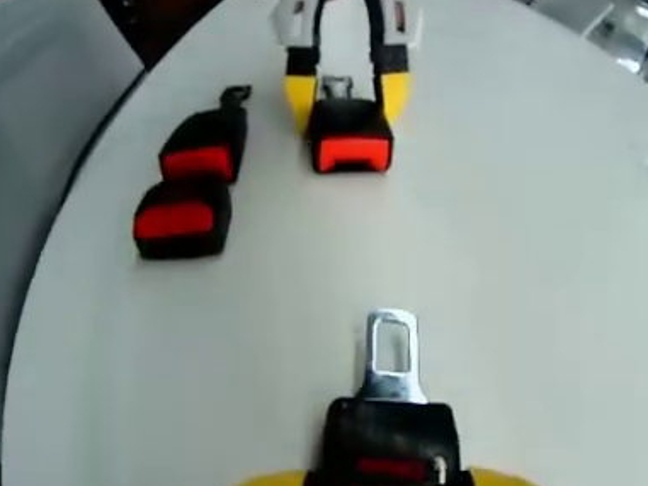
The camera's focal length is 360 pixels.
What's the camera depth reading for the surface at x=238, y=60? Tell me briefly.
=> The surface at x=238, y=60 has a depth from the camera of 37.8 centimetres.
what is distance of the surface at x=631, y=330 to the camera
Tell me briefly.
=> The camera sees the surface at x=631, y=330 at a depth of 15.7 centimetres.
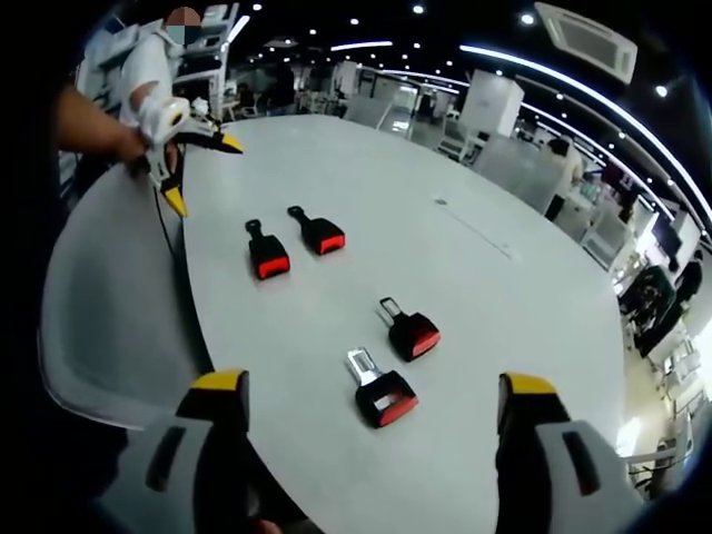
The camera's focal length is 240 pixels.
What's the camera depth reading for the surface at x=283, y=428? Tell me briefly.
=> The surface at x=283, y=428 has a depth from the camera of 17.7 centimetres.
what is distance of the surface at x=433, y=138 to the camera
Tell me briefly.
=> The camera sees the surface at x=433, y=138 at a depth of 411.5 centimetres.
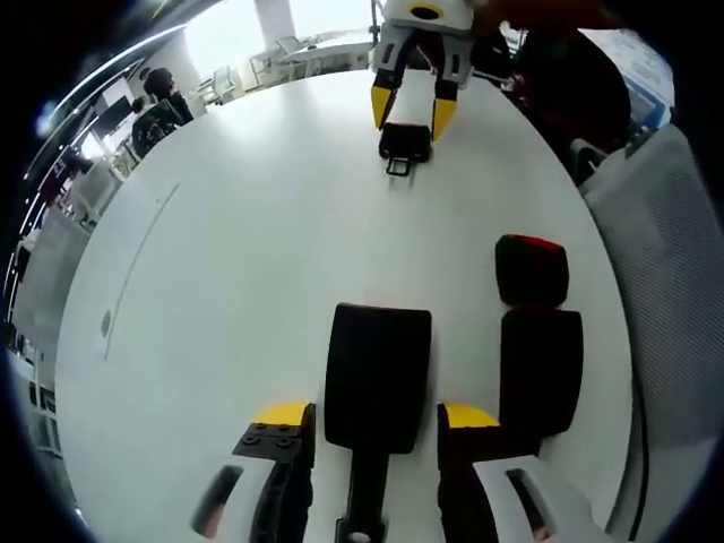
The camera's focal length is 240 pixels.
What's the camera depth reading for the surface at x=434, y=299? Tell me briefly.
=> The surface at x=434, y=299 has a depth from the camera of 14.9 centimetres.
what is distance of the surface at x=344, y=243 to the camera
Tell me briefly.
=> The camera sees the surface at x=344, y=243 at a depth of 17.1 centimetres.
